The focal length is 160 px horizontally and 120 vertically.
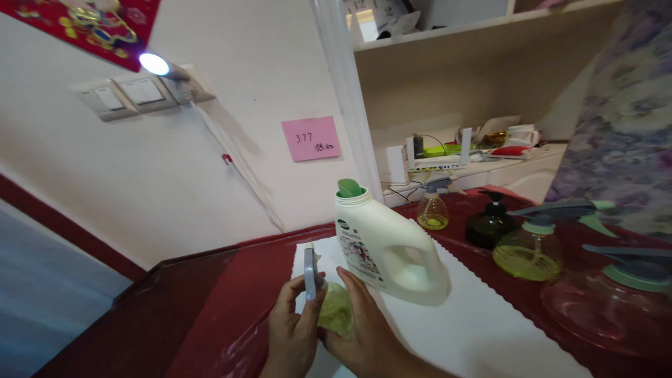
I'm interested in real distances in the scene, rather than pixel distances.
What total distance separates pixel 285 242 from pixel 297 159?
1.205ft

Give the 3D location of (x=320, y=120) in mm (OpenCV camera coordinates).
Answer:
(-27, -238, 435)

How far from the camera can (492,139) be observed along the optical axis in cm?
82.4

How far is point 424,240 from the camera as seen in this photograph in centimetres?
23.7

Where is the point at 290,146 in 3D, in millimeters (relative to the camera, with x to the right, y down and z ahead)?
(-111, -157, 459)

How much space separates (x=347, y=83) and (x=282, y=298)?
57.2 cm

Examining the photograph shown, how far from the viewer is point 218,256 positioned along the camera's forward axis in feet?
1.830

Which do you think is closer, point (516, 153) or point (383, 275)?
point (383, 275)

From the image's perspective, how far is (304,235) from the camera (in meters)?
0.570

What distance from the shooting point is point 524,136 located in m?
0.671

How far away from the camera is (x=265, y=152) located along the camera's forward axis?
1.516ft

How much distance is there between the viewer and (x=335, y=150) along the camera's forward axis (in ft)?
1.556

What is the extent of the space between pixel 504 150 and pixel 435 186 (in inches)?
20.76

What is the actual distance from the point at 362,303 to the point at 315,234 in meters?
0.339

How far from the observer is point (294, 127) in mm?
438

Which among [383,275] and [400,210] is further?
[400,210]

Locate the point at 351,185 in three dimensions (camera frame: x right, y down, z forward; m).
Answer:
(0.035, -0.007, 0.272)

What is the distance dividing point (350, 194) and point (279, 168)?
0.302 metres

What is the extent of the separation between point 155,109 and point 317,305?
61.6 cm

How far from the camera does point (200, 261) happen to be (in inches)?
21.70
